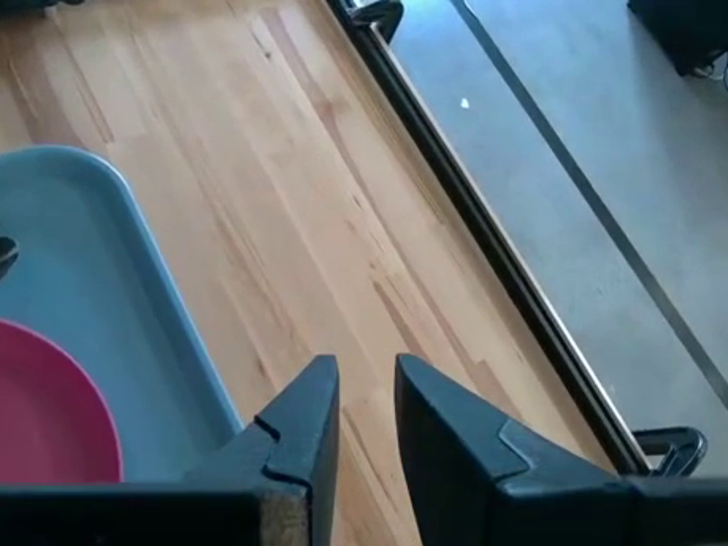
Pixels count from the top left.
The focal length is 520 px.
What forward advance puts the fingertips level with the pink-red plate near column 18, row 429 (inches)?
approx. 8.7 in
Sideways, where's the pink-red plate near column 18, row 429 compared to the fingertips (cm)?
23.6 cm to the left
